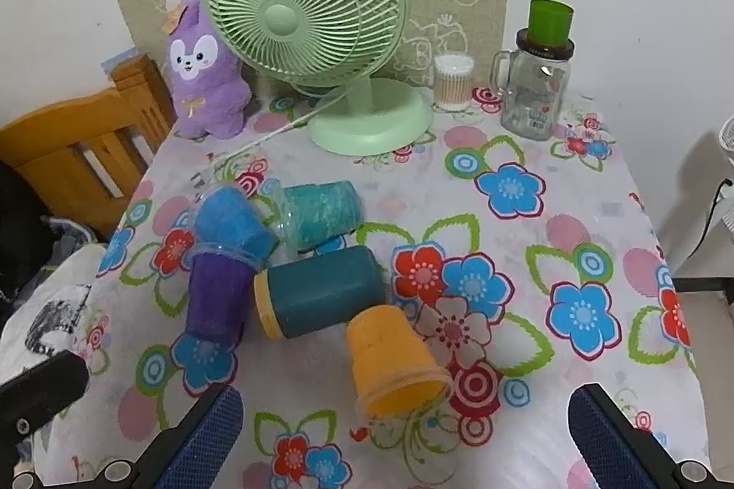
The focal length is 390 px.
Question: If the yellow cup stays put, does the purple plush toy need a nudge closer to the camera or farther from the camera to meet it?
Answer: Closer

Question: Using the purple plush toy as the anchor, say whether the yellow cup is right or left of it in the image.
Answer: Right

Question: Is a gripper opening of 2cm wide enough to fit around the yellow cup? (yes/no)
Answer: No

